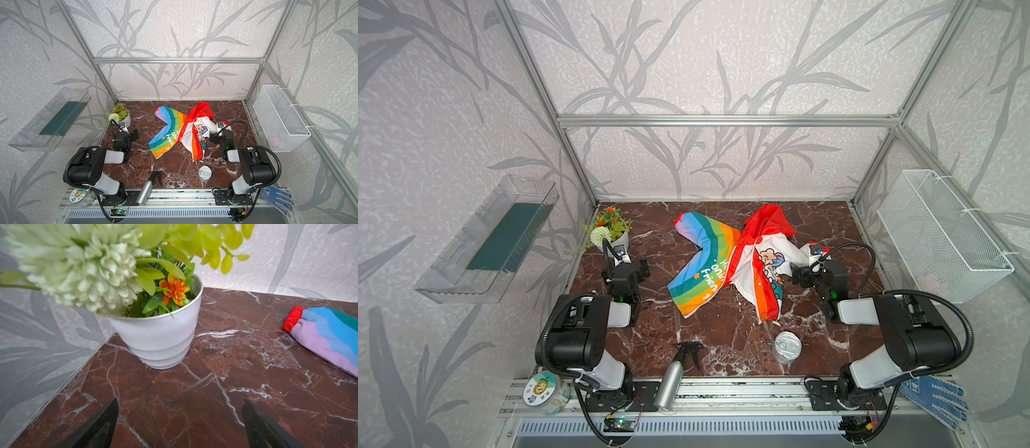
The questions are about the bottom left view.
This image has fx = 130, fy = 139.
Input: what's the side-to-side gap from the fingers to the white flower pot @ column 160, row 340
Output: 1.8 centimeters to the left
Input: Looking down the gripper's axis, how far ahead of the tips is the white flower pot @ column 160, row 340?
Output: 6.3 centimeters
